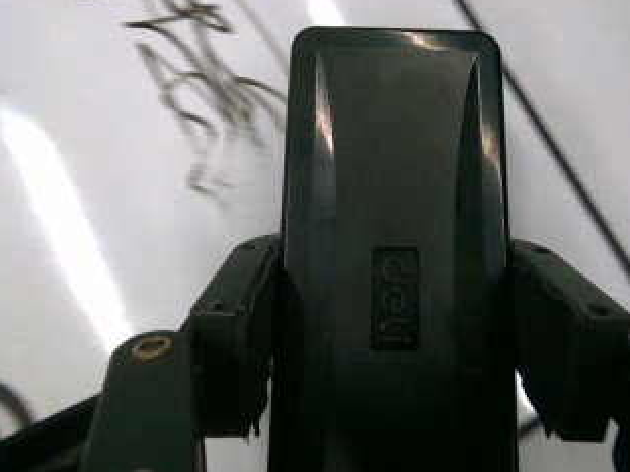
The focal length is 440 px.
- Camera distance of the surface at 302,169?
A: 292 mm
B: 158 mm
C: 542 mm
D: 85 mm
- D
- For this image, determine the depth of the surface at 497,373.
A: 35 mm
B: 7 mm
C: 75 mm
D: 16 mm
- C
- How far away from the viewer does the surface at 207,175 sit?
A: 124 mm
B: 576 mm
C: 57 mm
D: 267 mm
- A
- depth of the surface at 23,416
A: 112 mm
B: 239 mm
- A
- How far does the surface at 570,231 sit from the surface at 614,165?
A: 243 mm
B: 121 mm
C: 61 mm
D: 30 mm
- D
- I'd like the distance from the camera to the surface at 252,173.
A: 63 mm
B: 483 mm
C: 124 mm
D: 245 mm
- C
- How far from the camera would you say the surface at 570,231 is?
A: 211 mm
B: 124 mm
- B
